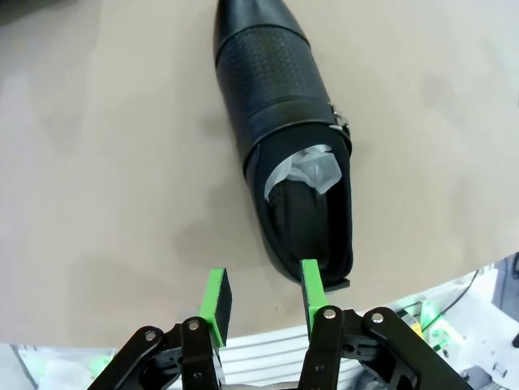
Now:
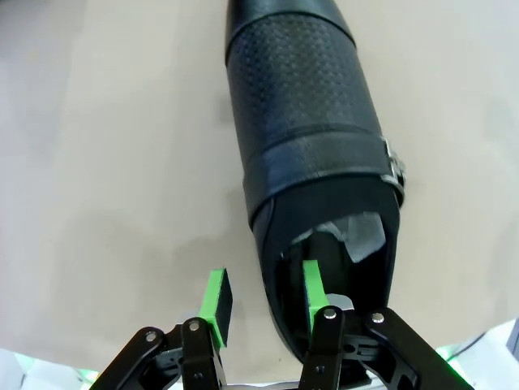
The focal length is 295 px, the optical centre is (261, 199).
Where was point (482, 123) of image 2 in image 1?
[422, 95]
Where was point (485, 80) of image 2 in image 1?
[421, 61]
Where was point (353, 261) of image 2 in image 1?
[321, 193]
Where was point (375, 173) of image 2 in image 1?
[326, 122]
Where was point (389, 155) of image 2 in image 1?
[335, 113]
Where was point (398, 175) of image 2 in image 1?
[343, 125]
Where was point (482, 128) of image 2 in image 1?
[422, 99]
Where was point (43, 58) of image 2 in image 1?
[63, 68]
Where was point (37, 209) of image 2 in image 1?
[61, 194]
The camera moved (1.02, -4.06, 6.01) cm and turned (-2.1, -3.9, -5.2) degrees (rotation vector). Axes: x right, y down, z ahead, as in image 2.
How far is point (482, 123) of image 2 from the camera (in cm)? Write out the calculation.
Match in image 1: (422, 95)
Lens distortion: too large to triangulate
Depth ≈ 20.7 cm
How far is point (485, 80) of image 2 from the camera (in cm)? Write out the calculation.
Match in image 1: (421, 61)
Lens distortion: too large to triangulate
Depth ≈ 19.8 cm
